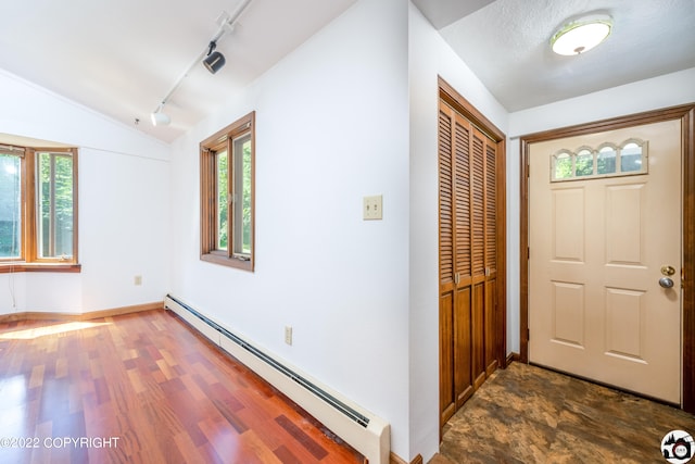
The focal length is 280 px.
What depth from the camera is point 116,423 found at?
1.59 metres

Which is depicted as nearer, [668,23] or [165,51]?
[668,23]

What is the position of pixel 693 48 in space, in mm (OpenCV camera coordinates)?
(1966, -1043, 1583)

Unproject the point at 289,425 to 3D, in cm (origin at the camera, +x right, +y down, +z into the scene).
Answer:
(-33, 110, 158)

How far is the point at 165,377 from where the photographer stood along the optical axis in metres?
2.08

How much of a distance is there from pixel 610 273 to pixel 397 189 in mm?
1969

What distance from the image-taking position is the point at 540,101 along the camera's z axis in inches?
88.4

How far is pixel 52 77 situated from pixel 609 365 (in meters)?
5.57

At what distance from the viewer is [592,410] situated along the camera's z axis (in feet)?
5.92

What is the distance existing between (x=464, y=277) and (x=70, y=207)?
14.8 feet

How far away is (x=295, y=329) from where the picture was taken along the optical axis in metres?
1.87

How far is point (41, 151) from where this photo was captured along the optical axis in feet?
11.1

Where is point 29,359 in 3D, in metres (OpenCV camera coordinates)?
(-2.68, 1.07, 2.35)

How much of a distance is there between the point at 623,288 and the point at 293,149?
2572 mm

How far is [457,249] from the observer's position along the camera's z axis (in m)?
1.72

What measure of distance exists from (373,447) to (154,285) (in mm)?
3855

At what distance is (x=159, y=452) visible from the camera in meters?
1.39

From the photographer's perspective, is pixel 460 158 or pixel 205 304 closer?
pixel 460 158

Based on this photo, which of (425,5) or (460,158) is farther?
(460,158)

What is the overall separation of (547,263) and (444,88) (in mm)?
1759

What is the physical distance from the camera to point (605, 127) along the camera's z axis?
81.8 inches

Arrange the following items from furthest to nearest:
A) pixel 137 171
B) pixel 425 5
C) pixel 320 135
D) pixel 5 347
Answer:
pixel 137 171 → pixel 5 347 → pixel 320 135 → pixel 425 5

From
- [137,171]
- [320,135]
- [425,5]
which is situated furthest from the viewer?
[137,171]
